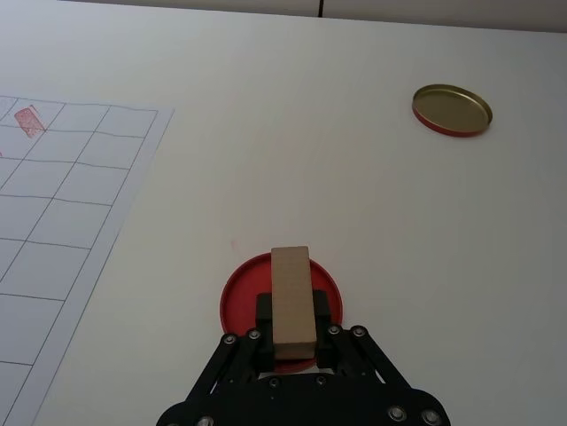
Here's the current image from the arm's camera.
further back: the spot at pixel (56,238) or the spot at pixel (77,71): the spot at pixel (77,71)
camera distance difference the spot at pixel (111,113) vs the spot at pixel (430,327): 8 centimetres
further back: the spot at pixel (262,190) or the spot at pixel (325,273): the spot at pixel (262,190)
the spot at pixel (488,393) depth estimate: 18 centimetres
